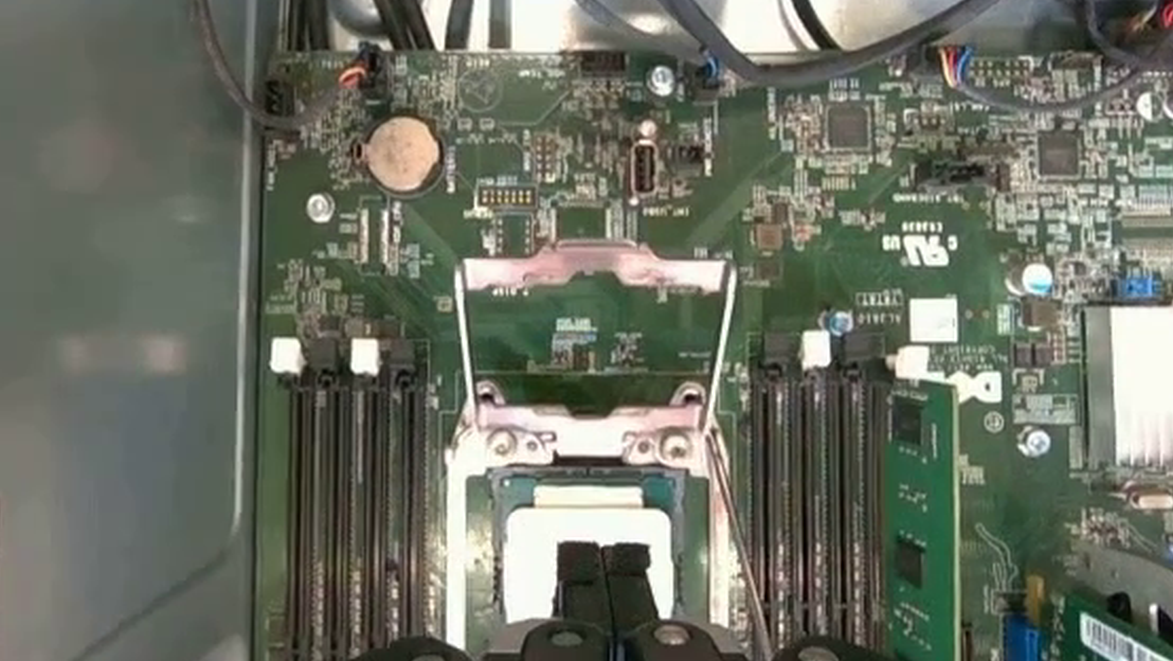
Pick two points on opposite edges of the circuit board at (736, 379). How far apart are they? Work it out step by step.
Actual size ≈ 21.8 cm
Edge pixels: (267, 370), (1084, 386)
Size in the image = √((1084 − 267)² + (386 − 370)²) = 817 px
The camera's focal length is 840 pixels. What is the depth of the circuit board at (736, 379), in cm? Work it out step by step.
Depth = focal length × actual size / size in the image = 840 × 21.8 / 817 = 22.4 cm
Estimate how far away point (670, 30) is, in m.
0.246
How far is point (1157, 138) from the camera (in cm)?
23.0
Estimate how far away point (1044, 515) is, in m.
0.224
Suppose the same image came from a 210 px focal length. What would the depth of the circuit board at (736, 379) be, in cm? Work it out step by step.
Depth = focal length × actual size / size in the image = 210 × 21.8 / 817 = 5.6 cm
